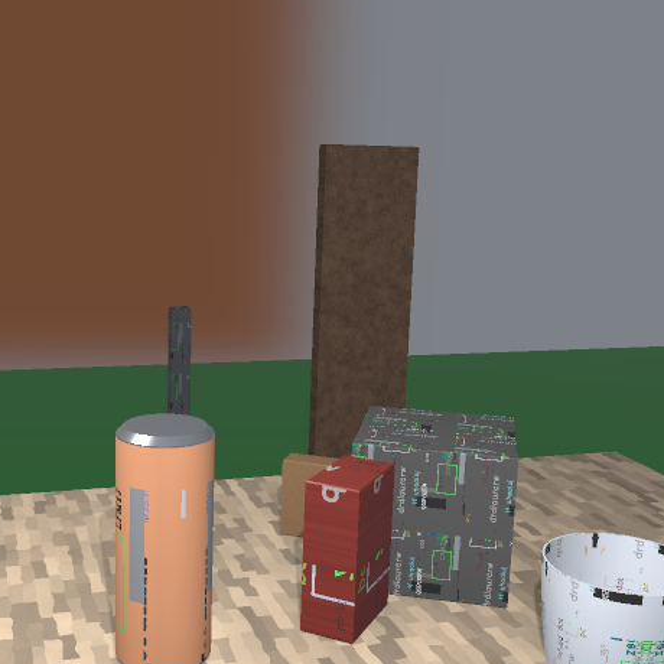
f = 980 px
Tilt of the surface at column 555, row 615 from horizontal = 84°
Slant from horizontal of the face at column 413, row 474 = 90°
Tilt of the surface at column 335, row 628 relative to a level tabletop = 90°
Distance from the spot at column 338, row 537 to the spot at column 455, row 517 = 0.095 m
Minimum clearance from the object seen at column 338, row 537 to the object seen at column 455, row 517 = 0.008 m
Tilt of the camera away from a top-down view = 80°
